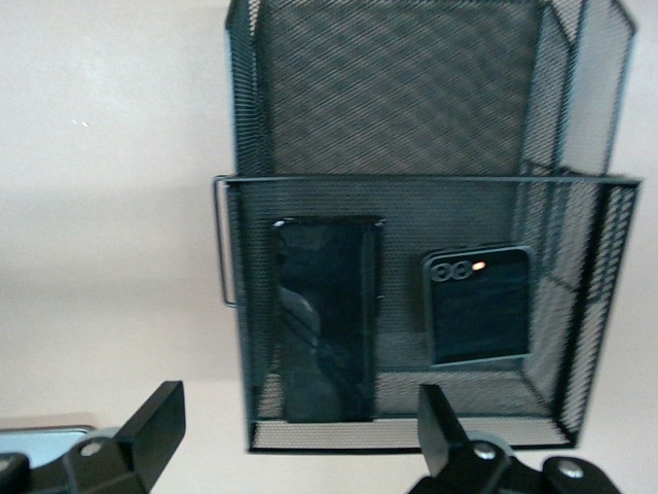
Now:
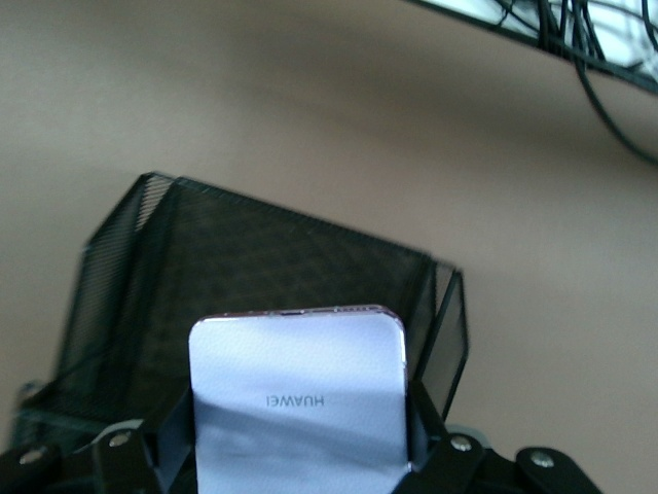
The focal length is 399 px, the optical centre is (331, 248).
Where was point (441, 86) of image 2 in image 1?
out of view
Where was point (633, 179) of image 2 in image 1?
out of view
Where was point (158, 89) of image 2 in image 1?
out of view
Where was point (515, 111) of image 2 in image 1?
out of view
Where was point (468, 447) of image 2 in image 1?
on the gripper
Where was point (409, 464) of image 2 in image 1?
on the gripper
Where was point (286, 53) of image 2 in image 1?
out of view
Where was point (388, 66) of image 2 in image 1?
out of view
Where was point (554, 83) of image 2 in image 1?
out of view
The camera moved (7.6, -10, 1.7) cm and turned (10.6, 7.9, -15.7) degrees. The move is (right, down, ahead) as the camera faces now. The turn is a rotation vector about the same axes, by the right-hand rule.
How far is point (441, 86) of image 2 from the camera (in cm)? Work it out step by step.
In image 1: out of view, so can't triangulate
Depth ~ 35.7 cm
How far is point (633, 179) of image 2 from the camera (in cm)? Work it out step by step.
In image 1: out of view, so can't triangulate
Depth ~ 38.6 cm
